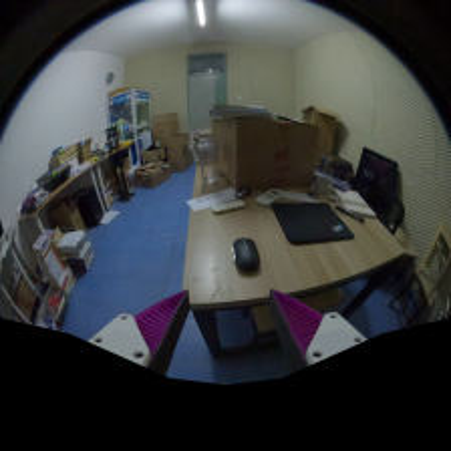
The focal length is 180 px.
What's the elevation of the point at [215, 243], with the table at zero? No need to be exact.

About 0 cm.

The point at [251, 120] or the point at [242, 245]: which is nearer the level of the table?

The point at [242, 245].

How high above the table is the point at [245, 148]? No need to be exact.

About 17 cm.

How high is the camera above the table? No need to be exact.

About 32 cm.

